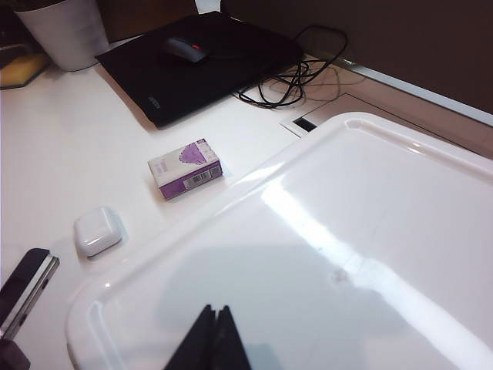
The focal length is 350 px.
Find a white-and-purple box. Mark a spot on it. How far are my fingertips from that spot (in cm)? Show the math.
Where the fingertips would meet: pixel (218, 320), depth ≈ 9.6 cm
White-and-purple box: pixel (186, 168), depth ≈ 39.8 cm
Ahead = object depth - fingertip depth = 39.8 - 9.6 = 30.2 cm
Right of the fingertips ≈ -6.5 cm
Down from the fingertips ≈ -5.5 cm
Distance = sqrt(ahead^2 + right^2 + down^2) = sqrt(30.2^2 + (-6.5)^2 + (-5.5)^2) = 31.4 cm
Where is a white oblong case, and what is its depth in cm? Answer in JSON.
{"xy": [98, 231], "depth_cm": 36.2}
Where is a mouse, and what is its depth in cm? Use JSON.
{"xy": [186, 49], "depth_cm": 61.3}
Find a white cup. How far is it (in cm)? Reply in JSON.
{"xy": [65, 31], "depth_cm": 71.7}
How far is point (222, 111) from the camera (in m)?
0.529
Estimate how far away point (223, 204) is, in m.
0.158
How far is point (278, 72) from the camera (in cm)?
57.9
